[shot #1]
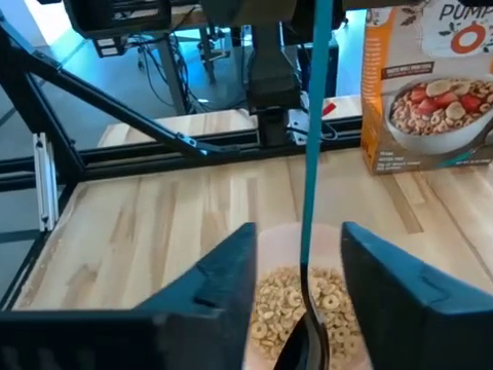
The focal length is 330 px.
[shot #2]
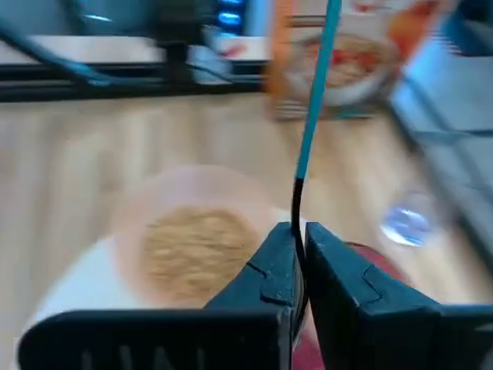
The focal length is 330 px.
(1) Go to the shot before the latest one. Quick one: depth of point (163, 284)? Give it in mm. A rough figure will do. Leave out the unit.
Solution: 440
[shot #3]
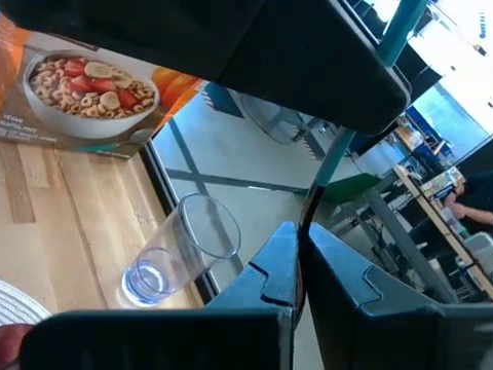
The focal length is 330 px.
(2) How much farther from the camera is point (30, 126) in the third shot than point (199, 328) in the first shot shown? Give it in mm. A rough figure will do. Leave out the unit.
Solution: 402
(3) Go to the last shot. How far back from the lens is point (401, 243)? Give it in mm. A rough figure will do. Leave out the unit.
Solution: 2576
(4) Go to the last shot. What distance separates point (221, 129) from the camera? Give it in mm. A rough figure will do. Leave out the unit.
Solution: 2993
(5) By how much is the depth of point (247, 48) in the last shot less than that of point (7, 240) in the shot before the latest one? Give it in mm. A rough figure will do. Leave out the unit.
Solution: 345
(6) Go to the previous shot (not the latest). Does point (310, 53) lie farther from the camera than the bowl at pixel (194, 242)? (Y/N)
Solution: Y
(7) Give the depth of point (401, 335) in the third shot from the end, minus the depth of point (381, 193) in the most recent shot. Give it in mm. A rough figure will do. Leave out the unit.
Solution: -2709
